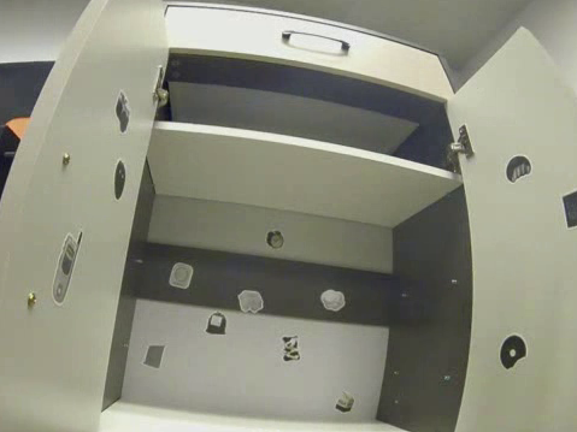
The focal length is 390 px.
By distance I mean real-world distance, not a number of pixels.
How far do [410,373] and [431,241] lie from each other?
258 millimetres

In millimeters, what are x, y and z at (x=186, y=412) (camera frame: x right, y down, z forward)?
(-158, 380, 561)

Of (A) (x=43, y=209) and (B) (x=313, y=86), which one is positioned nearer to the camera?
(A) (x=43, y=209)

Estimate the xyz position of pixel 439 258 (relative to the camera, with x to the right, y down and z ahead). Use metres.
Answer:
(0.257, 0.067, 0.614)

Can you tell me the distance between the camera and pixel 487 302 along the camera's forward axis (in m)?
0.457

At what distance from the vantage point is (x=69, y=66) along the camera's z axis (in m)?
0.204

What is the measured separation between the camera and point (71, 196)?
23.2cm

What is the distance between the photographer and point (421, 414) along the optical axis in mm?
530

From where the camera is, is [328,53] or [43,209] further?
[328,53]

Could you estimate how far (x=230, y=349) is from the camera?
666 mm

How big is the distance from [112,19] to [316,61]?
384 mm

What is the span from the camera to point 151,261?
2.237ft

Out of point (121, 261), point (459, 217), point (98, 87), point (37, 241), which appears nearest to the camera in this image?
point (37, 241)

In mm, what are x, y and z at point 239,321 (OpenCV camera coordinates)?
(-87, 222, 685)

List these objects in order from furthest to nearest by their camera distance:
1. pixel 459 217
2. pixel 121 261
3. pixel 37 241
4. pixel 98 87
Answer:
pixel 459 217 → pixel 121 261 → pixel 98 87 → pixel 37 241

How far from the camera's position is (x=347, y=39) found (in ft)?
2.045

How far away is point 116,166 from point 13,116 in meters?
0.814

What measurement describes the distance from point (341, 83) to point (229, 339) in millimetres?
553

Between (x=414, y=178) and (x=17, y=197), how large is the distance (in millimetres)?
550

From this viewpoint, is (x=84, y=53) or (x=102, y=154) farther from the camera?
(x=102, y=154)

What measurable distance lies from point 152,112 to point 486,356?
0.569 metres

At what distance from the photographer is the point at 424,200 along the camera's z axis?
2.155 feet

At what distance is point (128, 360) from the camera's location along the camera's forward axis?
0.613m
